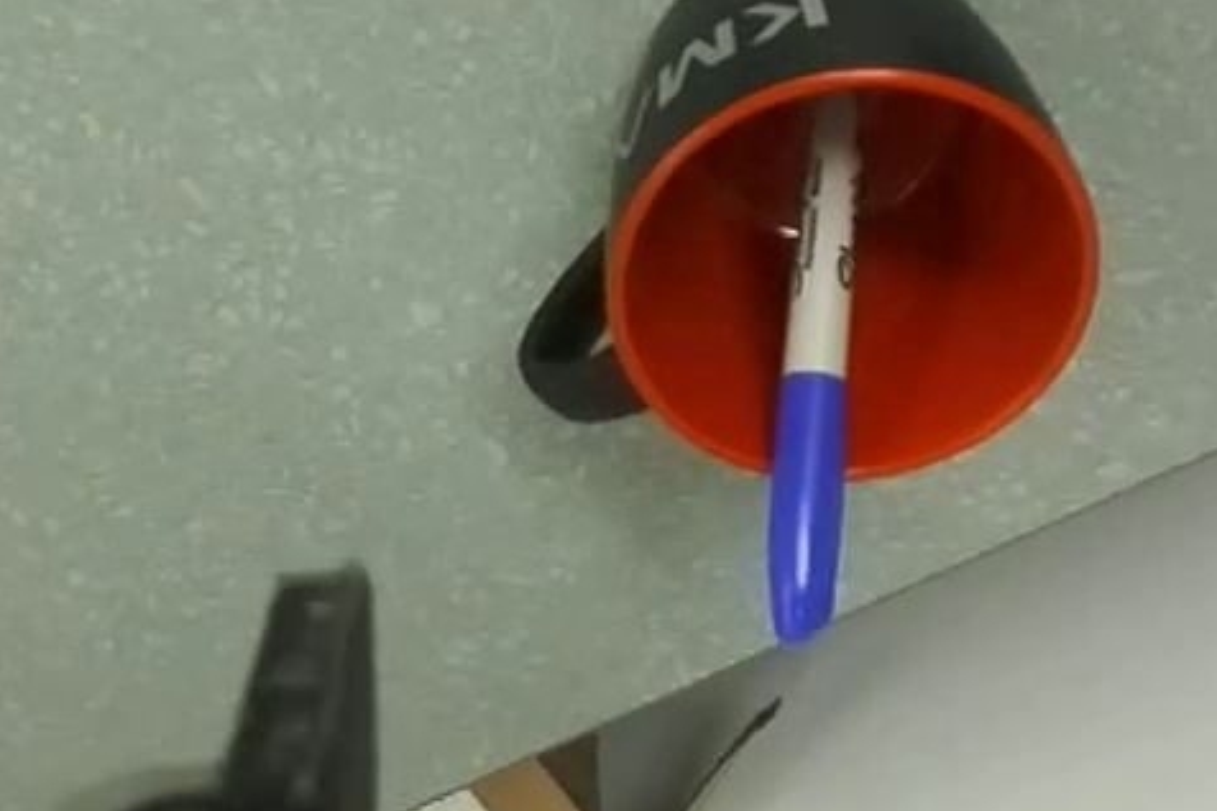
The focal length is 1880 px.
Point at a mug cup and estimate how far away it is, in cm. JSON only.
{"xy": [1000, 290], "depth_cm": 36.9}
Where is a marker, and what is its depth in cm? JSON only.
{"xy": [811, 369], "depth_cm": 35.5}
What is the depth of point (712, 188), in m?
0.414
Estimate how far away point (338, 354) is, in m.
0.459
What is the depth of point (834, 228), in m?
0.362
